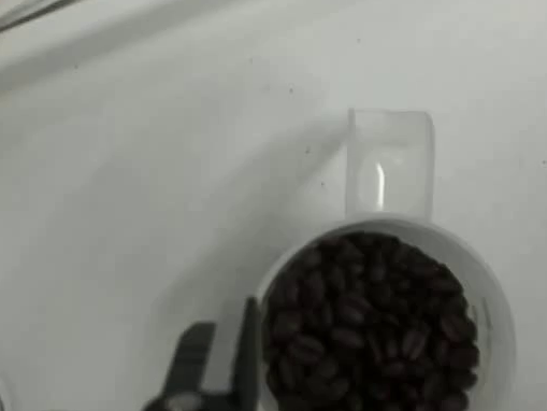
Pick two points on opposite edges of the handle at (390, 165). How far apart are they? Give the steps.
Physical size ~ 3.6 cm
Opposite edges: (346, 164), (434, 167)
Apparent size = sqrt((434 - 346)**2 + (167 - 164)**2) = 88 px
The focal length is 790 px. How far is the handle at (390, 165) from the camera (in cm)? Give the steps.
Depth = focal length * physical size / apparent size = 790 * 3.6 / 88 = 32.3 cm
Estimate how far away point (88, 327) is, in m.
0.318
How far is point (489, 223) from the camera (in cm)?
32.3
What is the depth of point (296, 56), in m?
0.321
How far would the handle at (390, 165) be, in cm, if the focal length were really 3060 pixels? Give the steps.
Depth = focal length * physical size / apparent size = 3060 * 3.6 / 88 = 125.2 cm
